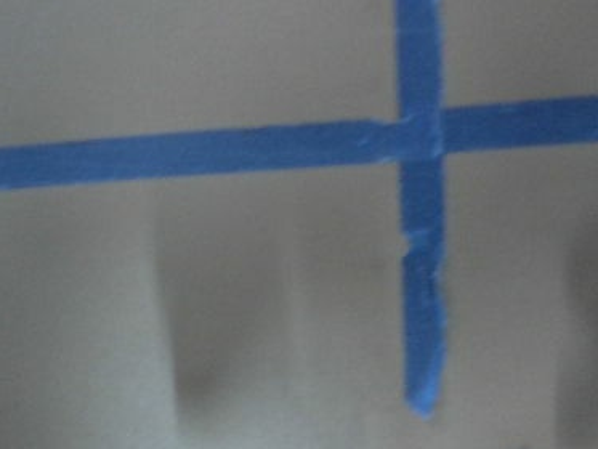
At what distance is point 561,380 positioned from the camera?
17.0 cm

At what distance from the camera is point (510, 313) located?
0.169m

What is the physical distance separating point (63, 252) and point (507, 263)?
0.333 ft

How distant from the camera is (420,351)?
17.0 centimetres

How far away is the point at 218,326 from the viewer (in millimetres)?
172

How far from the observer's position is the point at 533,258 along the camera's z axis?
0.168m

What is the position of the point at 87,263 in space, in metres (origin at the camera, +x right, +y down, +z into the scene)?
(-0.050, 0.009, 0.172)

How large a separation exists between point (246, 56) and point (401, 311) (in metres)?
0.067

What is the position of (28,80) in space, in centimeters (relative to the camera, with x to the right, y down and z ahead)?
(-6.2, -3.3, 16.9)

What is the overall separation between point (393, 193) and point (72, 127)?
74 millimetres

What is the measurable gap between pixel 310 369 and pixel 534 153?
69 mm

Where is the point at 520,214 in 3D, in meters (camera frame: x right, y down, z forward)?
(0.048, -0.002, 0.167)

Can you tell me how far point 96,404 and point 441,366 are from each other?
0.082 m

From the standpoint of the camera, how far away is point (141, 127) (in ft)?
0.552

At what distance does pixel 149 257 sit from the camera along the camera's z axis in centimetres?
17.1

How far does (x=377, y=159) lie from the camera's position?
16.7 cm

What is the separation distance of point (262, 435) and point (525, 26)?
108 millimetres

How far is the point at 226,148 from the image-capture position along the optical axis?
0.551 ft
